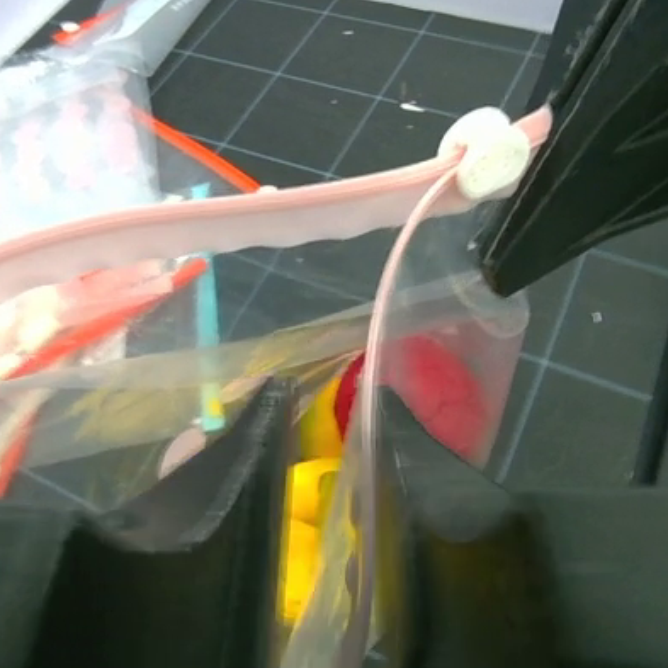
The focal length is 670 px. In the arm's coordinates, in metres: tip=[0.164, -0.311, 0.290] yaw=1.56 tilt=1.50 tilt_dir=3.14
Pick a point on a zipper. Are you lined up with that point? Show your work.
Zipper: pixel (223, 220)
Spot straight below the gripper: (394, 632)
Gap right in the picture ~ -0.014 m
Gap up in the picture ~ 0.017 m
Picture right, in the arm's axes = (cos(yaw), sin(yaw)) = (cos(1.56), sin(1.56)) = (0.011, 1.000)
Picture up, in the arm's axes = (-sin(yaw), cos(yaw)) = (-1.000, 0.011)
Move = gap right * picture right + gap up * picture up = -0.014 * (0.011, 1.000) + 0.017 * (-1.000, 0.011) = (-0.017, -0.014) m
Target = tip + move = (0.164, -0.311) + (-0.017, -0.014) = (0.147, -0.325) m
Length of the move = sqrt((-0.017)**2 + (-0.014)**2) = 0.022 m
Lined up (within 0.02 m)? 0.022 >= 0.02, so no
